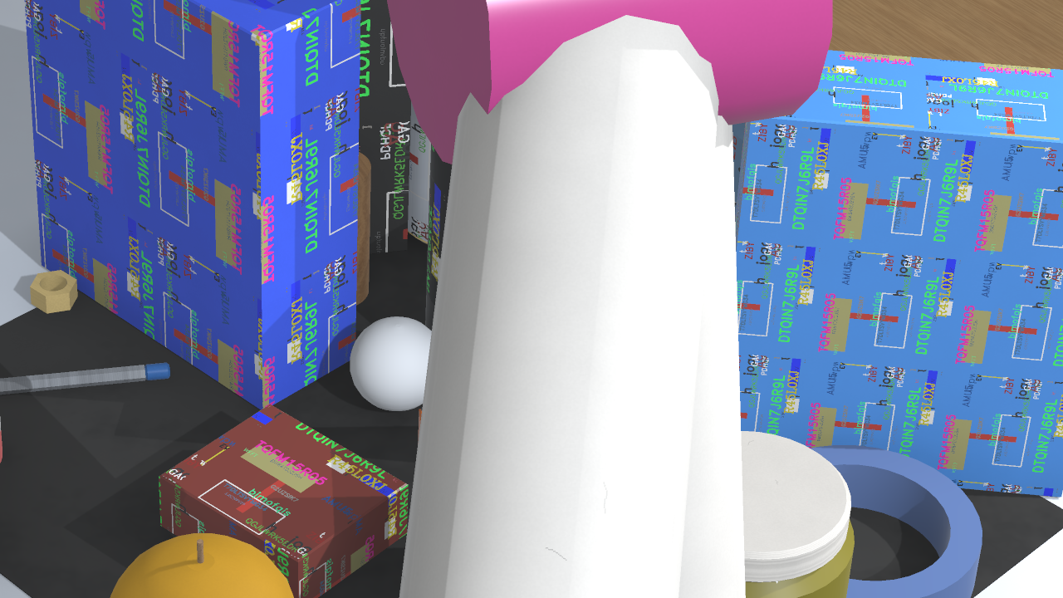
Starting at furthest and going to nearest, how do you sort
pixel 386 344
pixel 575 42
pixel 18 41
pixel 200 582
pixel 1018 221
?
pixel 18 41
pixel 386 344
pixel 1018 221
pixel 200 582
pixel 575 42

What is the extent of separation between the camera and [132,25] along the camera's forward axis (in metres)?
1.24

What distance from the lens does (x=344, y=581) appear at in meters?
1.20

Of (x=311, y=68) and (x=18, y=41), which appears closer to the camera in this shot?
(x=311, y=68)

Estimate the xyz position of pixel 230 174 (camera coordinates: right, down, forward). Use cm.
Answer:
(-13.0, -5.4, 123.3)

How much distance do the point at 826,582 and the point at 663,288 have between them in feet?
1.07

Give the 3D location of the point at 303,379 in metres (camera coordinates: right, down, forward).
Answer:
(-0.104, 0.037, 1.305)

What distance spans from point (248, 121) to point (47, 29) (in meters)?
0.13

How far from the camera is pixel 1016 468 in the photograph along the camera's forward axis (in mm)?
1263

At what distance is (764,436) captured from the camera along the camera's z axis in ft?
3.61

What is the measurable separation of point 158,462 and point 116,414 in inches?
1.54

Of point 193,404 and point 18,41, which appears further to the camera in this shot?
point 18,41

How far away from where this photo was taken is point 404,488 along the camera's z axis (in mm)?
1211

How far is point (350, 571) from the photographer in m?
1.21

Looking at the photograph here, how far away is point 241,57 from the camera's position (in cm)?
119.2

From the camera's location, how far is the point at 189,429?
1.28 meters

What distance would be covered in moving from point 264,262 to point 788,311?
8.99 inches
